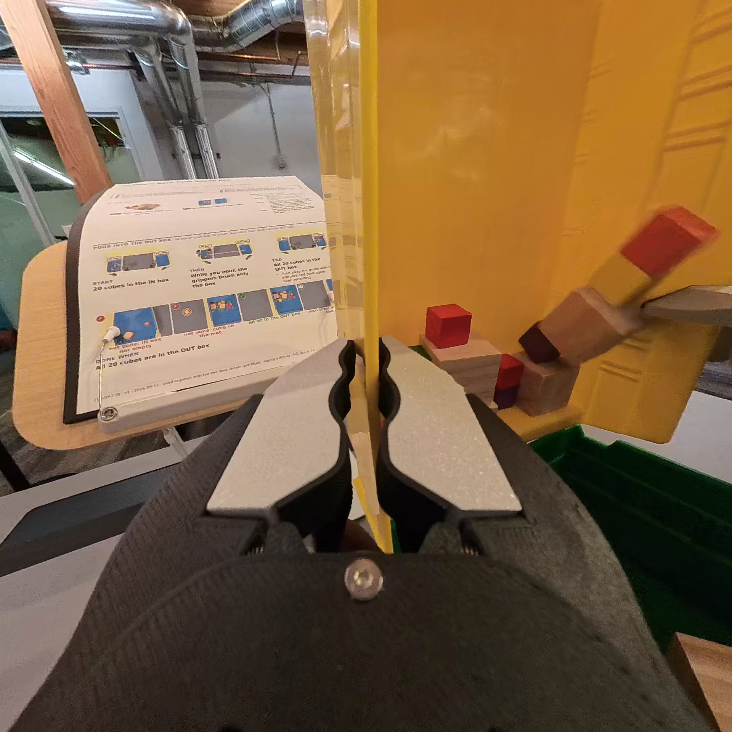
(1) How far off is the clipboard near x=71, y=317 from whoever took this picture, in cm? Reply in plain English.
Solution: The clipboard near x=71, y=317 lies at roughly 29.1 cm from the camera.
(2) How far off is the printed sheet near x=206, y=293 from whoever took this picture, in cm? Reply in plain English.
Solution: The printed sheet near x=206, y=293 lies at roughly 32.6 cm from the camera.
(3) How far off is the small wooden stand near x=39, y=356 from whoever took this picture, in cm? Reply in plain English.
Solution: The small wooden stand near x=39, y=356 lies at roughly 27.3 cm from the camera.
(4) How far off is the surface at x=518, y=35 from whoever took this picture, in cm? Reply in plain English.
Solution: The surface at x=518, y=35 lies at roughly 16.6 cm from the camera.
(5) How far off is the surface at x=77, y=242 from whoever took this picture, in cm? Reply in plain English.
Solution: The surface at x=77, y=242 lies at roughly 32.8 cm from the camera.
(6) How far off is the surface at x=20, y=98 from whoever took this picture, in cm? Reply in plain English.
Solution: The surface at x=20, y=98 lies at roughly 254.4 cm from the camera.
